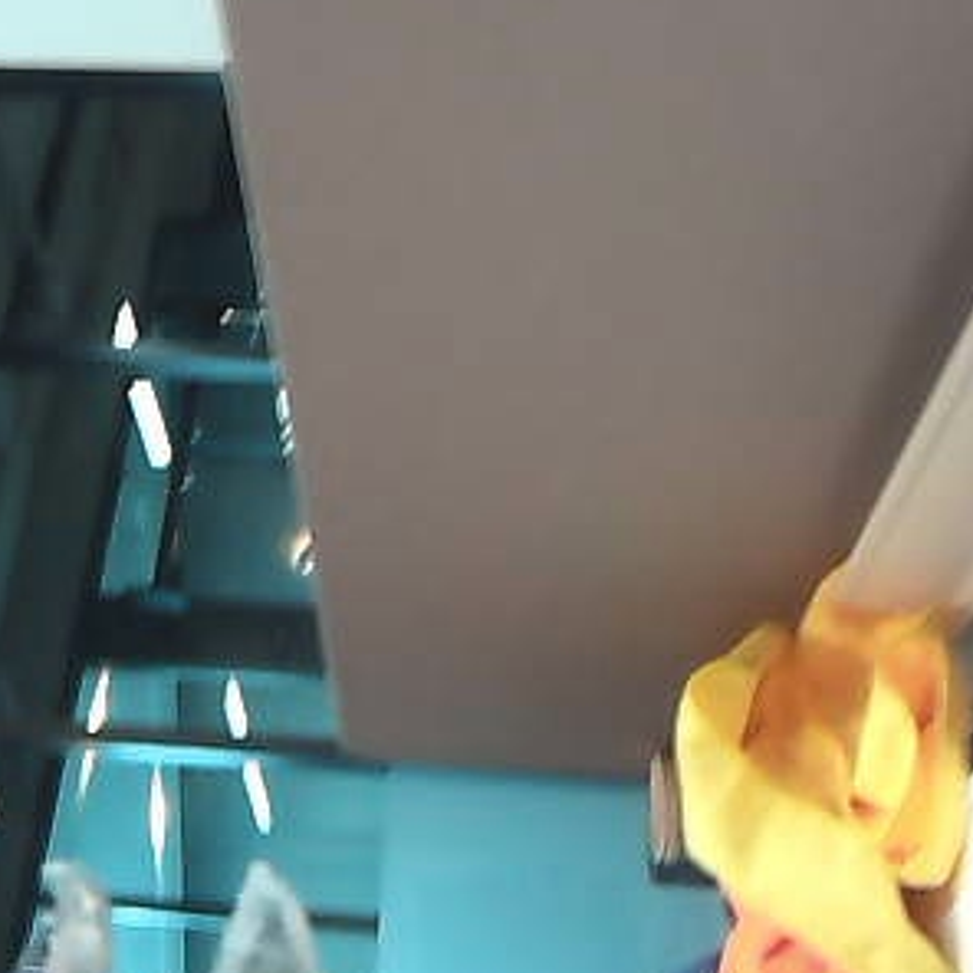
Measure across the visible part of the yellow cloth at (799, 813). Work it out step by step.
True span ≈ 14.0 cm
Edges: (685, 813), (964, 813)
Span in the image = 964 − 685 = 279 px
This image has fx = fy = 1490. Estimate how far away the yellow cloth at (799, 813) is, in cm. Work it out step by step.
Distance from the camera = focal length × true span / span in the image = 1490 × 14.0 / 279 = 74.8 cm
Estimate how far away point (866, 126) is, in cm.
55.4
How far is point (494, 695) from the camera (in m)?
1.048
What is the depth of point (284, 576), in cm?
575.5
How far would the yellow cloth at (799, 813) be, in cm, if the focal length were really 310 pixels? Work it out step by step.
Distance from the camera = focal length × true span / span in the image = 310 × 14.0 / 279 = 15.6 cm
